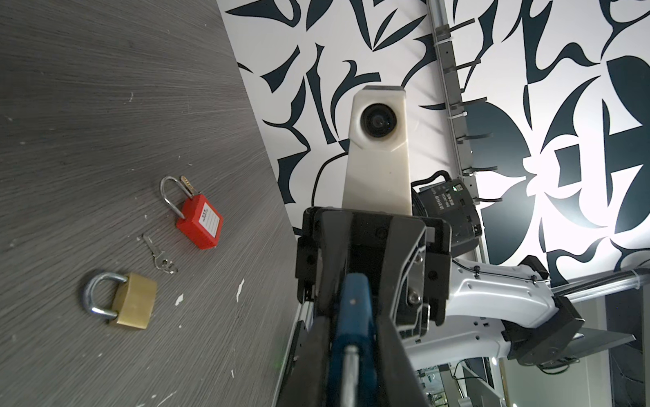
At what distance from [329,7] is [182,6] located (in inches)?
12.21

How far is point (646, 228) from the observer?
0.661m

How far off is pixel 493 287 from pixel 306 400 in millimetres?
358

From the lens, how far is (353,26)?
0.584 m

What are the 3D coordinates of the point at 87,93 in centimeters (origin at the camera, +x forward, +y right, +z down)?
(23.7, -19.3, -8.6)

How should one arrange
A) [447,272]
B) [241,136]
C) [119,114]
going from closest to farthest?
[447,272]
[119,114]
[241,136]

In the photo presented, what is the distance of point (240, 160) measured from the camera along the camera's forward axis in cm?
48.1

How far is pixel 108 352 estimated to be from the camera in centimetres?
21.8

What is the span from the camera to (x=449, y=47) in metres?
0.553

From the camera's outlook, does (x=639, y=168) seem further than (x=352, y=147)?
Yes

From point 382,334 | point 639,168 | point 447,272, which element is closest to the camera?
point 382,334

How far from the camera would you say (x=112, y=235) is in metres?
0.236

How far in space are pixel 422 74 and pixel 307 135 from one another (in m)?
0.303

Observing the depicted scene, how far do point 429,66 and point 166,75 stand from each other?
20.70 inches

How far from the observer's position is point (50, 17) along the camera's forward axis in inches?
8.67

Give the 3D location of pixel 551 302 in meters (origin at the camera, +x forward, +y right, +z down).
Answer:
(0.348, 0.302, 0.122)

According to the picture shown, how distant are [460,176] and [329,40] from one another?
1.430 feet

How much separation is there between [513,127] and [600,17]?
0.925 ft

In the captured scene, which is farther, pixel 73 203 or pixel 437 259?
pixel 73 203

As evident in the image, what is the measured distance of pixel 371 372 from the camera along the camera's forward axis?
7.0 cm

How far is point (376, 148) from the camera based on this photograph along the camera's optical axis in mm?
163

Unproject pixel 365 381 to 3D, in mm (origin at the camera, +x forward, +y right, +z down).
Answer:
(68, 10, 39)
